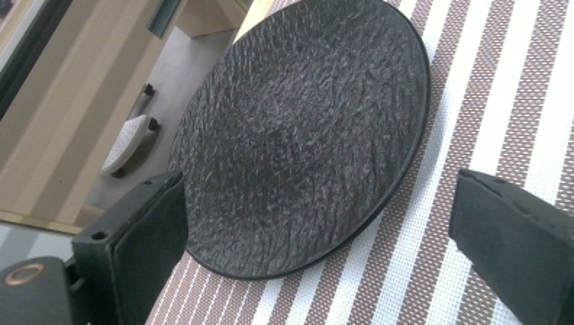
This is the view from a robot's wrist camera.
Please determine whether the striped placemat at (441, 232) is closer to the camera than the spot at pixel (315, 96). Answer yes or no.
Yes
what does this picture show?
A wrist or gripper camera view of a black textured plate on a brown and white striped mat, with dark gripper fingers on either side.
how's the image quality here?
Evenly lit and clear enough to see the surface textures, though a bit soft and grainy.
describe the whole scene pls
A black round plate with a rough, textured surface lies on a brown and white striped woven mat. Dark gripper fingers show at the left and right edges of the view. At the upper left, past the table edge, there's a beige panelled surface and a grey floor with what looks like a wheeled chair base.
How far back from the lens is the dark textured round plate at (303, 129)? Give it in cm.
21.2 cm
